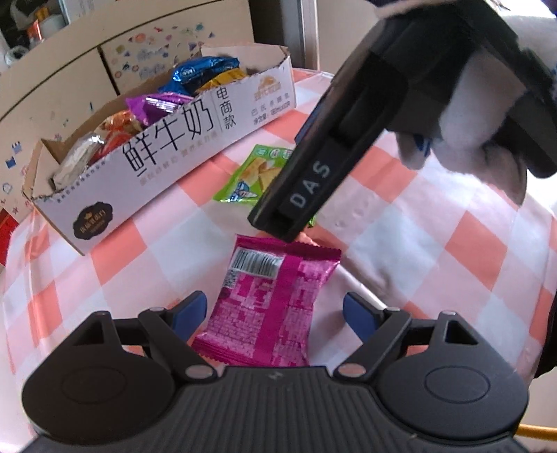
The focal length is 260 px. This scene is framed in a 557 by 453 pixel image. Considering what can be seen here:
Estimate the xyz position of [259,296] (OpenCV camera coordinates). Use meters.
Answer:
(-0.009, 0.036, 0.147)

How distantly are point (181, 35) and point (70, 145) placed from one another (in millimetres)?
237

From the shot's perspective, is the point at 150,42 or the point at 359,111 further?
the point at 150,42

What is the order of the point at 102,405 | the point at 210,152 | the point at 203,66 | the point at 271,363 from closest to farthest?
the point at 102,405
the point at 271,363
the point at 210,152
the point at 203,66

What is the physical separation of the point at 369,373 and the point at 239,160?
0.221 m

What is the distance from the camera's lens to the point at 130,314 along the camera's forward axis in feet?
0.538

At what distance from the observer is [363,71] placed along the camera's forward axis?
0.068 m

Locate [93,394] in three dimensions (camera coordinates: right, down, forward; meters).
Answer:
(-0.044, 0.039, 0.042)

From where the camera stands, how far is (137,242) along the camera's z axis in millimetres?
200

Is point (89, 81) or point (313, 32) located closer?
point (89, 81)

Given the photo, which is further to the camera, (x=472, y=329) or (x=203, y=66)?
(x=203, y=66)

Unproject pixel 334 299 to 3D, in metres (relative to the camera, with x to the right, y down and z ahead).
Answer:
(0.038, 0.042, 0.159)

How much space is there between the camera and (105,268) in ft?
0.618

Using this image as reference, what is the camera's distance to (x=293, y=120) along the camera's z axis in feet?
0.896

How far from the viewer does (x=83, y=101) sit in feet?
0.858

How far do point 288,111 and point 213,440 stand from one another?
0.313m

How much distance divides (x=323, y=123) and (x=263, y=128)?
8.17 inches

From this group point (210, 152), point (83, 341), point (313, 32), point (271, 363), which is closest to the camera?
point (83, 341)

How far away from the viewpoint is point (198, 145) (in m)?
0.220

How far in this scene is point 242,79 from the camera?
0.207 metres

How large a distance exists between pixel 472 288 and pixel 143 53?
48.1 centimetres

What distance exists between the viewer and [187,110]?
190 mm

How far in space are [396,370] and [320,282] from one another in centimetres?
9.4
